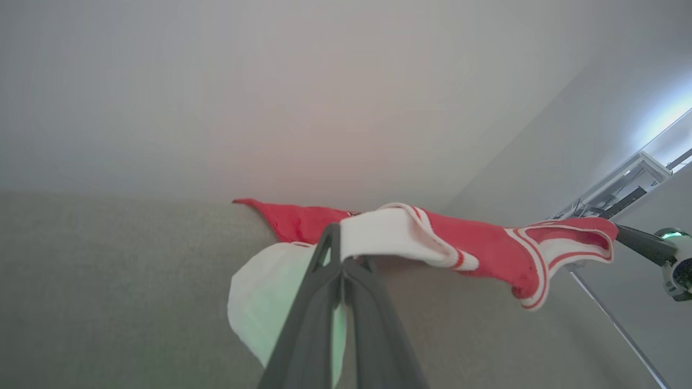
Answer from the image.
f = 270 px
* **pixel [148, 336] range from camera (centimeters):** 16.5
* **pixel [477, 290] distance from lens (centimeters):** 37.2
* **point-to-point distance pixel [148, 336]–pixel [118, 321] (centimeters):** 2.1
